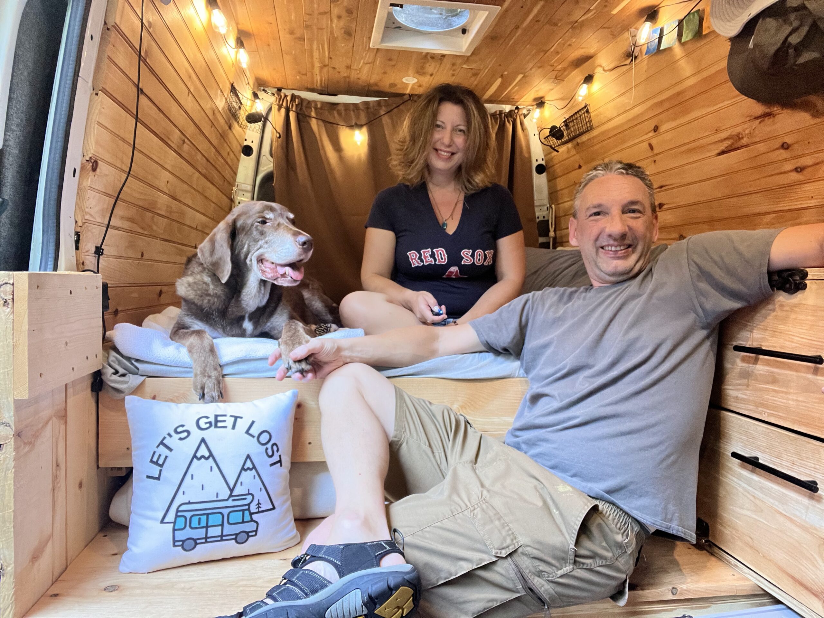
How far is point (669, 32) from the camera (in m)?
2.326
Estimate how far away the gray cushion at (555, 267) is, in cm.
237.7
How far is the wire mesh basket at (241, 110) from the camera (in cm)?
315.8
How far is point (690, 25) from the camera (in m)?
2.164
